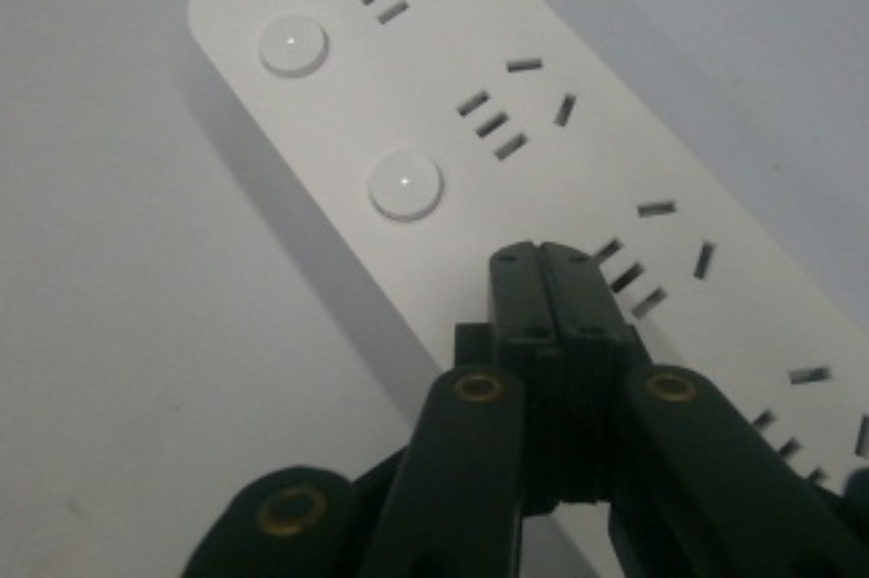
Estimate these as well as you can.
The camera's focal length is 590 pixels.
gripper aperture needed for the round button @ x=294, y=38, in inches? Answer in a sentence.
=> From the image, the width of the round button @ x=294, y=38 is estimated at 0.6 in.
